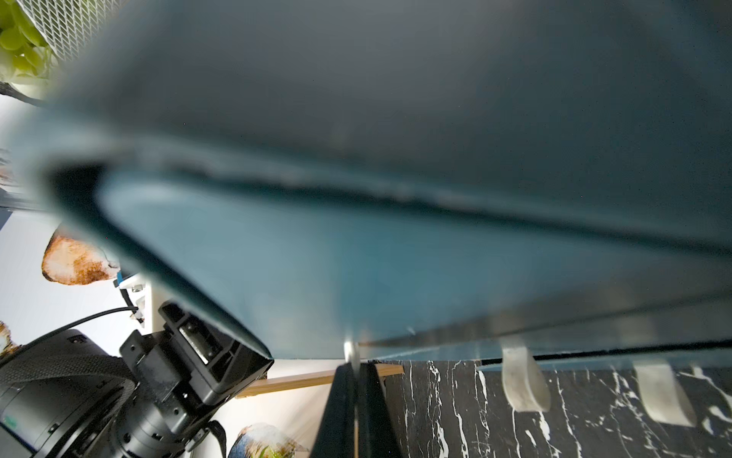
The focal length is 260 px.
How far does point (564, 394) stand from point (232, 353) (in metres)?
0.253

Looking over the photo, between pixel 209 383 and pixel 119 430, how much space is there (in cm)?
8.4

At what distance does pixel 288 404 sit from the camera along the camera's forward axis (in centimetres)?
58.6

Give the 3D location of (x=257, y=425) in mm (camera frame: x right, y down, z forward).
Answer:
(-214, 396, 562)

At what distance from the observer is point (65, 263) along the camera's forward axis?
638mm

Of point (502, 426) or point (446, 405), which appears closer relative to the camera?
point (502, 426)

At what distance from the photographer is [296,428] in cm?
57.3

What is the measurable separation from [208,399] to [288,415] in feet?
1.677

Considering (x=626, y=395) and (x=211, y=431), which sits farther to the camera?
(x=211, y=431)

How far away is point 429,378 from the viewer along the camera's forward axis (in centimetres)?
40.4

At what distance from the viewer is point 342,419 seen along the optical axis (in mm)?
64

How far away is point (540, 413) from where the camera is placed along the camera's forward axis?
0.220 m

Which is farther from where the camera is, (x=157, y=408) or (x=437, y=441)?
(x=437, y=441)

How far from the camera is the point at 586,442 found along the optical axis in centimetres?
18.4

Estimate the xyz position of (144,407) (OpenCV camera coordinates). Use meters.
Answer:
(-0.141, 0.109, 0.172)

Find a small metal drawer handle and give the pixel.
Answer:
[351, 350]

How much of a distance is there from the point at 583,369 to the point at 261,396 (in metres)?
0.605

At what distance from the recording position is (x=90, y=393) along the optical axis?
0.613 feet
